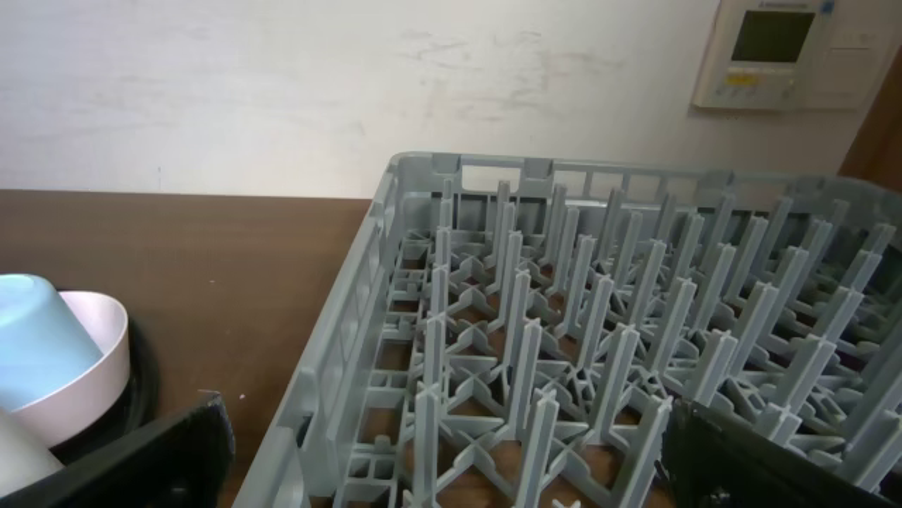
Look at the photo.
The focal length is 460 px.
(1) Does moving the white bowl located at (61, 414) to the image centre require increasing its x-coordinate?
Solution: yes
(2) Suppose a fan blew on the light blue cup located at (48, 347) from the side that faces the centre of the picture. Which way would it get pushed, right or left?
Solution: left
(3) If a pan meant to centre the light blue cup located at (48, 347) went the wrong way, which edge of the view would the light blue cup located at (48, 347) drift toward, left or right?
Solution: left
